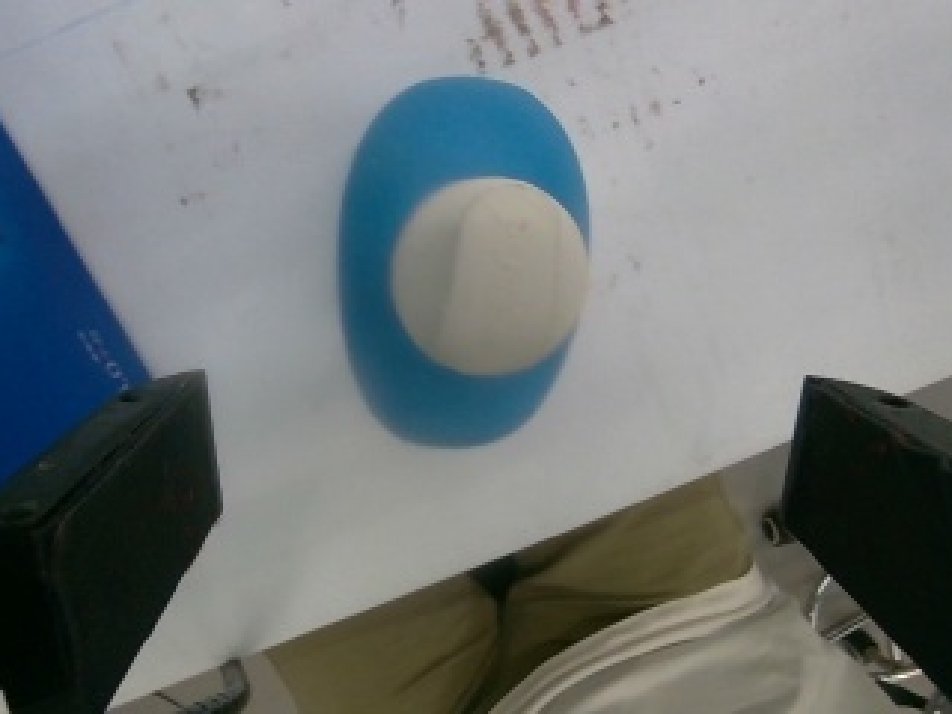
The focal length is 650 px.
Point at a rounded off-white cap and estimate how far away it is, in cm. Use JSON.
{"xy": [489, 263], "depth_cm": 9.8}
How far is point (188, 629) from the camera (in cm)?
33.6
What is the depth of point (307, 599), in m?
0.340
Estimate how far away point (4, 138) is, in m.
0.257
